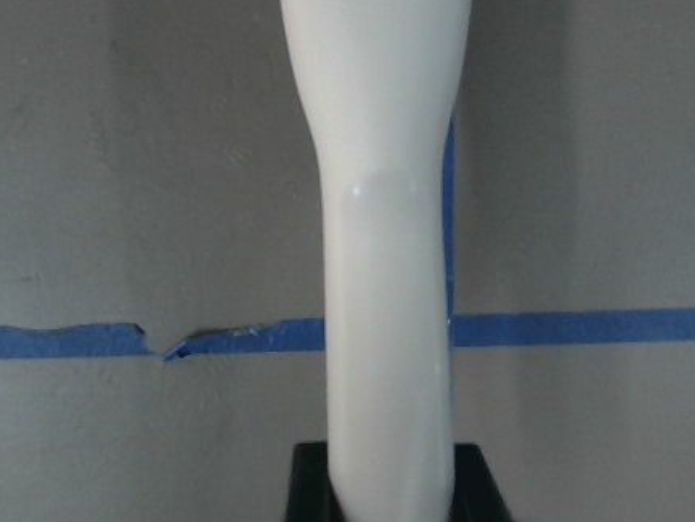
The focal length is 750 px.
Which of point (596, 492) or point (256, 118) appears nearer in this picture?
point (256, 118)

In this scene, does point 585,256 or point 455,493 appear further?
point 585,256

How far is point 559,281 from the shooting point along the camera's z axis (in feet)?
0.698

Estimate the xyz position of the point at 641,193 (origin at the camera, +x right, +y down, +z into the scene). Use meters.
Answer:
(0.082, -0.019, 0.208)

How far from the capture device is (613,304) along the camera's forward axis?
215mm

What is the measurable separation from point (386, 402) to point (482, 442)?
9.2 cm

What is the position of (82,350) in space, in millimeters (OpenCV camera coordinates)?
(-75, 26, 212)

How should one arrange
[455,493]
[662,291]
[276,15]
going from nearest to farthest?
[455,493] → [276,15] → [662,291]

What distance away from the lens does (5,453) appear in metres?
0.218

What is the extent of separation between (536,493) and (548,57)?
0.127 meters

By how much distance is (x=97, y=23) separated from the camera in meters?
0.192

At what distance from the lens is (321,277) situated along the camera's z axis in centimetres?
21.2

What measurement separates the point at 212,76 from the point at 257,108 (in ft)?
0.048

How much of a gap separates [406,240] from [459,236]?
0.220 feet

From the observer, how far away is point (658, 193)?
208mm

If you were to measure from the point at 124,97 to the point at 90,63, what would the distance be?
1.2cm

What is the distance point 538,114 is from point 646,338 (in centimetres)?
7.2

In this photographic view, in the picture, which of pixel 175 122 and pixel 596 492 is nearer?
pixel 175 122

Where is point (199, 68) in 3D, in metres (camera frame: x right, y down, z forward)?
(-0.039, -0.051, 0.196)

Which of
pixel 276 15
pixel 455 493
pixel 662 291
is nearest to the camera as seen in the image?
pixel 455 493

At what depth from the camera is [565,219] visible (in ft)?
0.685

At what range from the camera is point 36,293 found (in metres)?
0.208

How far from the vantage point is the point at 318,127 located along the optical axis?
0.153 metres
